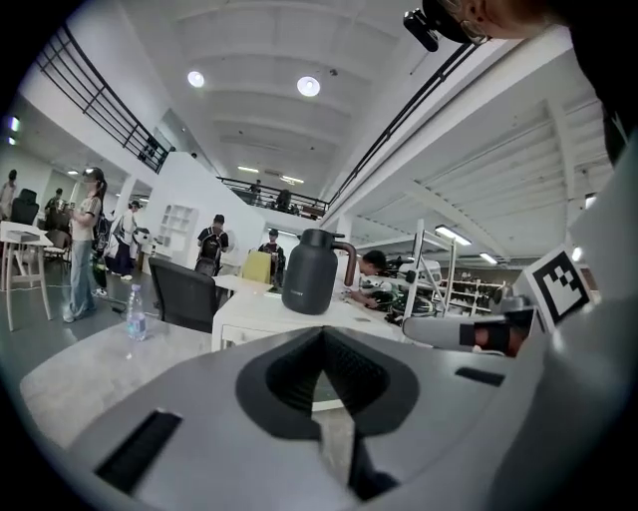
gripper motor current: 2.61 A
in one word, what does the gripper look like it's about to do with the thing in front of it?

grasping

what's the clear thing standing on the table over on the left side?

a plastic water bottle

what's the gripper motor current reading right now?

2.61 A

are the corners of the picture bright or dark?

dark, nearly black

Calculate the distance from the white table at (250, 322) to the spot at pixel (190, 263). In m, please.

approximately 4.08 m

